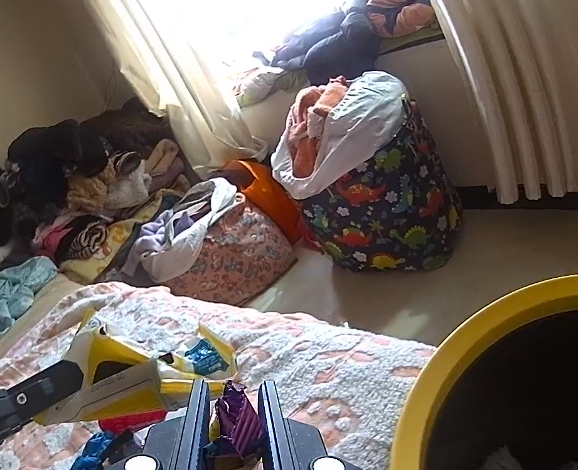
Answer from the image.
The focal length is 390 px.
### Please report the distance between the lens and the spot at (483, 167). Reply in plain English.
In this image, the depth of the spot at (483, 167) is roughly 119.8 centimetres.

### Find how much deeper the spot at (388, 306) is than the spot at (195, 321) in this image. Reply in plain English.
With the spot at (195, 321) set to zero depth, the spot at (388, 306) sits at 66.2 centimetres.

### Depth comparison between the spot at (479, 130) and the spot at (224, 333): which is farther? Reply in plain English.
Of the spot at (479, 130) and the spot at (224, 333), the one sitting further away is the spot at (479, 130).

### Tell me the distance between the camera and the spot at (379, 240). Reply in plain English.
Relative to the camera, the spot at (379, 240) sits at a depth of 116.3 centimetres.

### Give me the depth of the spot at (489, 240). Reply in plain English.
The depth of the spot at (489, 240) is 116.6 centimetres.

